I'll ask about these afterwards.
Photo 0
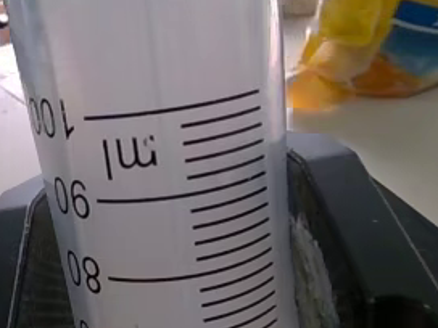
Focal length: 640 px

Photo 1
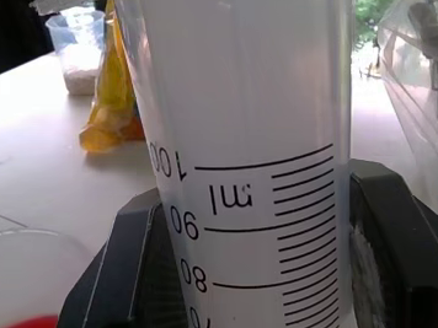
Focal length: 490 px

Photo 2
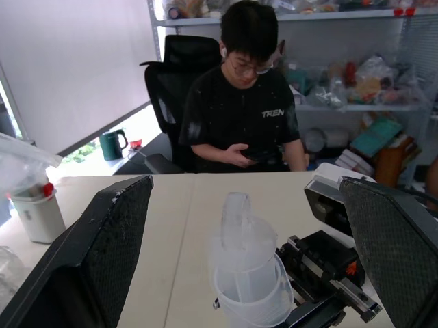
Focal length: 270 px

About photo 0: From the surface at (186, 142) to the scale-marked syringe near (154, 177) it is 0.6 centimetres.
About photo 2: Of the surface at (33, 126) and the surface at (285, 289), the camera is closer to the surface at (285, 289).
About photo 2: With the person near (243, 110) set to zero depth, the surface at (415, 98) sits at 45.4 centimetres.
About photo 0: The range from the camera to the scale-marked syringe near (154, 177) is 7.4 centimetres.
